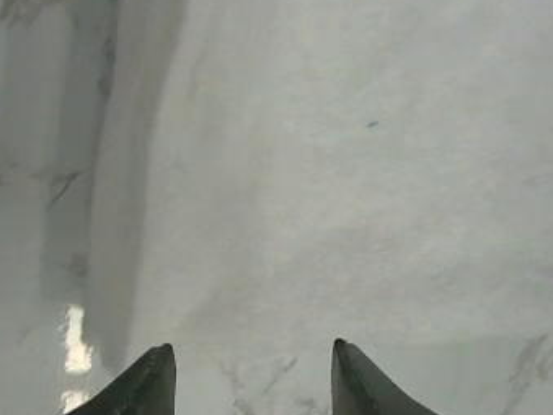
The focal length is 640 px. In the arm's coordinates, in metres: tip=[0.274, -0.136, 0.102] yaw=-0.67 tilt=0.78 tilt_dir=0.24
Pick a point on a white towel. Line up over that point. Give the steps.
White towel: at (413, 113)
Where the gripper would land: (119, 272)
Offset right in the image: about 0.108 m
Offset up in the image: about 0.052 m
Image right, in the arm's axes = (cos(yaw), sin(yaw)) = (cos(-0.67), sin(-0.67)) = (0.784, -0.621)
Image up, in the arm's axes = (-sin(yaw), cos(yaw)) = (0.621, 0.784)
Move = offset right * image right + offset up * image up = 0.108 * (0.784, -0.621) + 0.052 * (0.621, 0.784) = (0.117, -0.026) m
New position = tip + move = (0.274, -0.136) + (0.117, -0.026) = (0.391, -0.162) m
Length of the move = sqrt(0.117^2 + (-0.026)^2) = 0.120 m
Lined up to begin with (within 0.02 m)? 0.120 >= 0.02, so no
